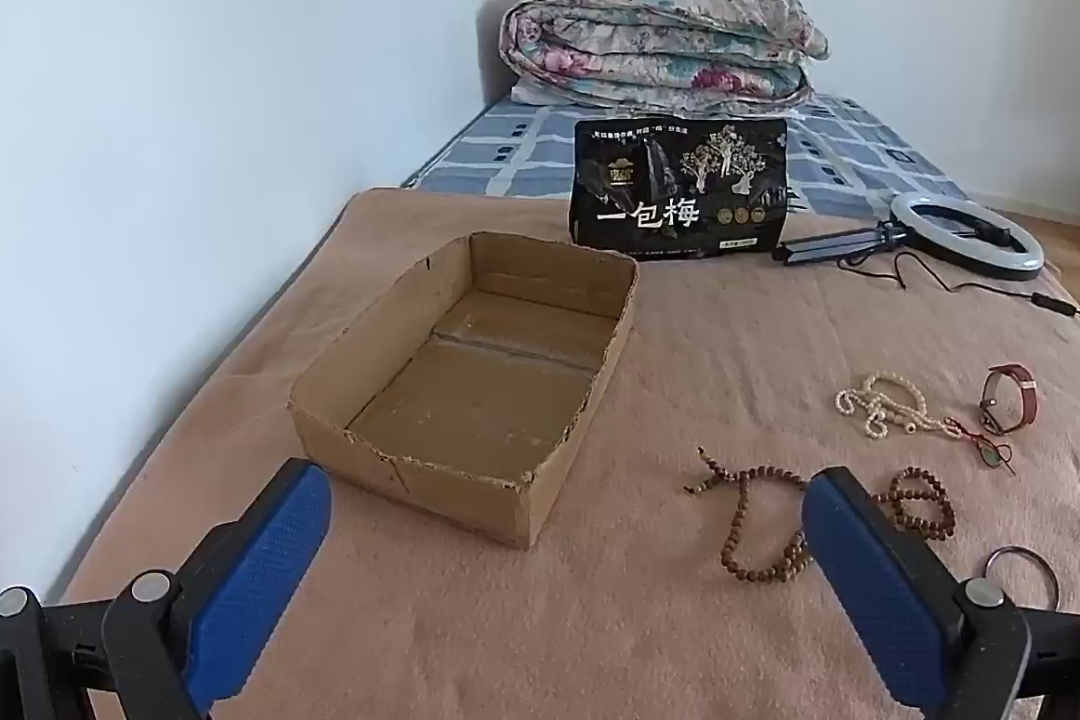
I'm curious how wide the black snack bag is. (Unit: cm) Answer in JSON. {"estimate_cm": 14.7}
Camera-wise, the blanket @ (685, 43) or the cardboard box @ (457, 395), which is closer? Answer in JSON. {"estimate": "cardboard box"}
